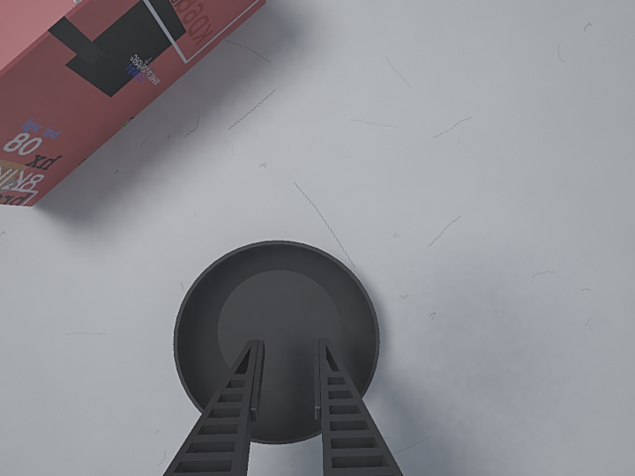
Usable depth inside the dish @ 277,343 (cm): 2.1
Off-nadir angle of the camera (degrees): 3
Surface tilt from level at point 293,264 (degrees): 36
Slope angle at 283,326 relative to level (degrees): 0
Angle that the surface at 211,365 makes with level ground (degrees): 41
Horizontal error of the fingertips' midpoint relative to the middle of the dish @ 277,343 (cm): 0.7
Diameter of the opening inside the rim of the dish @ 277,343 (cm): 8.3
